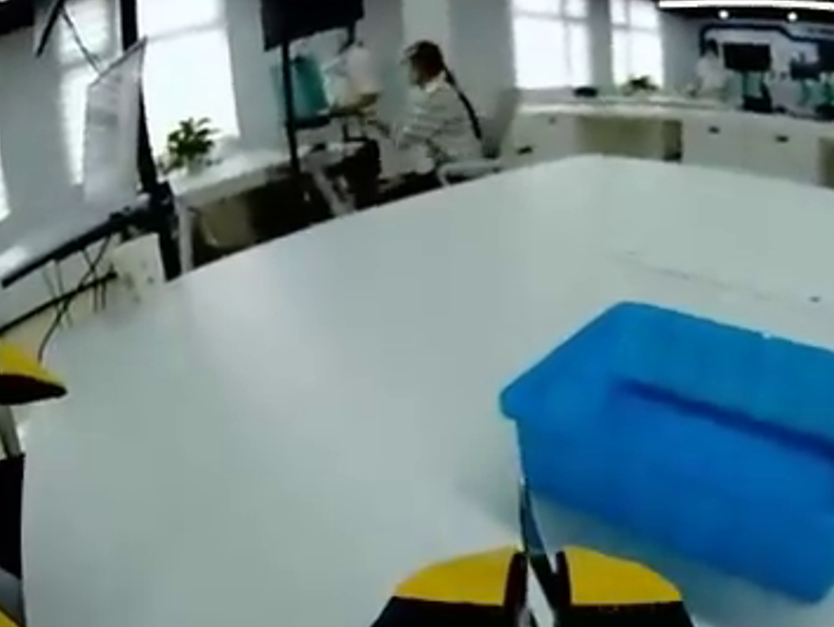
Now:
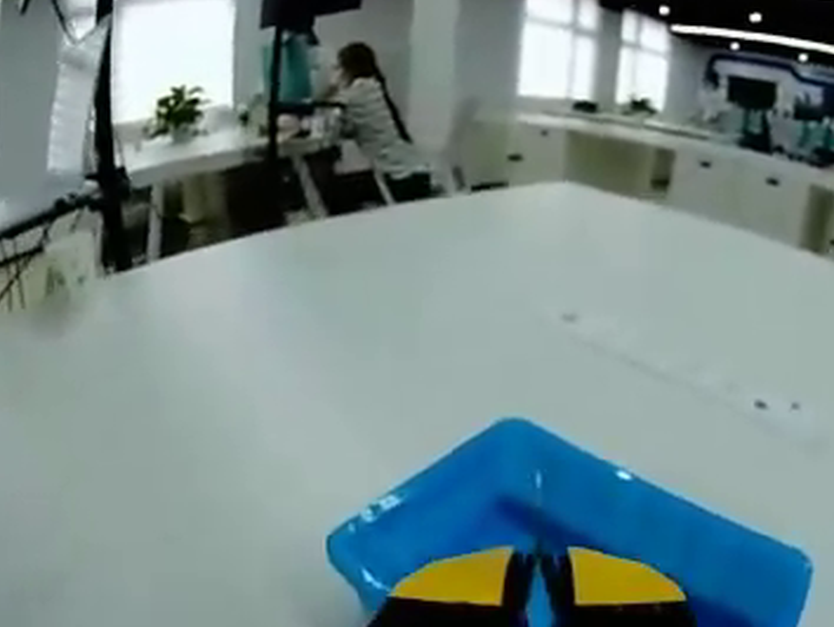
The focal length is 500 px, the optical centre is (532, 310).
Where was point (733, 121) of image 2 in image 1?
[734, 88]
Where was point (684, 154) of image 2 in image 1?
[691, 123]
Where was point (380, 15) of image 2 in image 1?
[376, 25]
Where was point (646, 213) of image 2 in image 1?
[670, 171]
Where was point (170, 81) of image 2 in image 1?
[178, 116]
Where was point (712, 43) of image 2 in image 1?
[701, 14]
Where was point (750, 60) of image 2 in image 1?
[740, 26]
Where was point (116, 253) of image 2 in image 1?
[166, 267]
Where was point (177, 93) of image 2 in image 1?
[186, 126]
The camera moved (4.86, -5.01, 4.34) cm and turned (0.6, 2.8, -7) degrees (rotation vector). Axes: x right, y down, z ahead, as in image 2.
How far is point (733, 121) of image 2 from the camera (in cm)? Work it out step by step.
Match in image 1: (734, 88)
Lens distortion: too large to triangulate
Depth by eye ≈ 498.3 cm
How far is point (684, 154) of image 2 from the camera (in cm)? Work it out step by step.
Match in image 1: (691, 123)
Lens distortion: too large to triangulate
Depth by eye ≈ 257.3 cm
